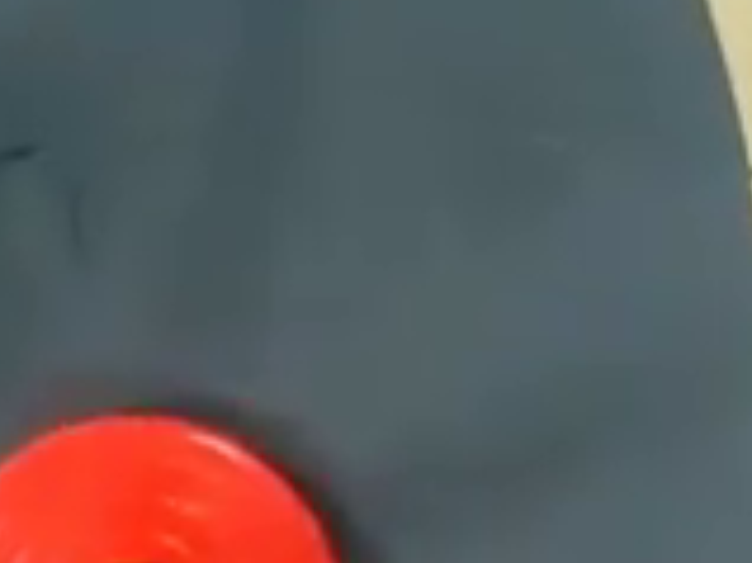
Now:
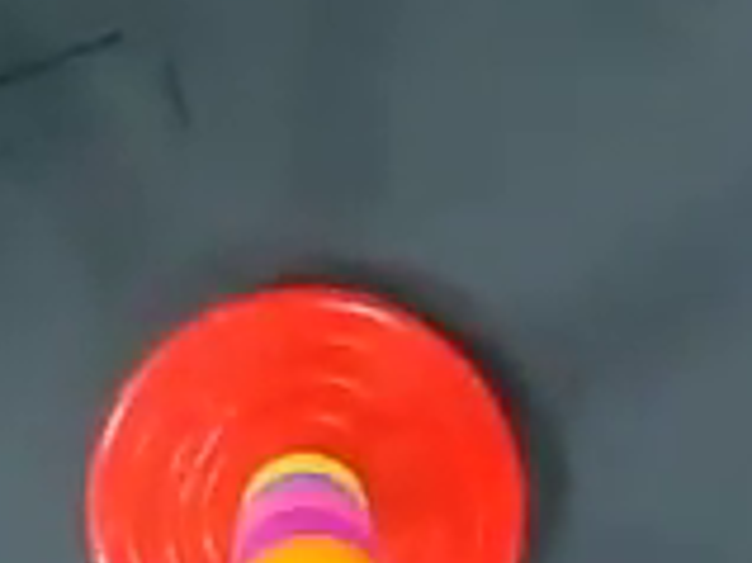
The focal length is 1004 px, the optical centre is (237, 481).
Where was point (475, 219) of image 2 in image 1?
[334, 377]
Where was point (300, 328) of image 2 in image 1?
[153, 454]
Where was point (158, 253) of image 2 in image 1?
[33, 364]
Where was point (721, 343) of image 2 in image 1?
[551, 519]
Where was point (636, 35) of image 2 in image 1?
[511, 225]
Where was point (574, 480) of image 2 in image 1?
out of view
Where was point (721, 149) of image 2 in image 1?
[575, 339]
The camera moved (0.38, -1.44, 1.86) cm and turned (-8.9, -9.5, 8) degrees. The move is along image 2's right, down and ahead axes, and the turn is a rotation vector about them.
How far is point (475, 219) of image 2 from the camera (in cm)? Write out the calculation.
Match in image 1: (334, 377)
Lens distortion: too large to triangulate
Estimated depth ≈ 38.2 cm
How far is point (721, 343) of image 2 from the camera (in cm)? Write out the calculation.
Match in image 1: (551, 519)
Lens distortion: too large to triangulate
Estimated depth ≈ 37.7 cm
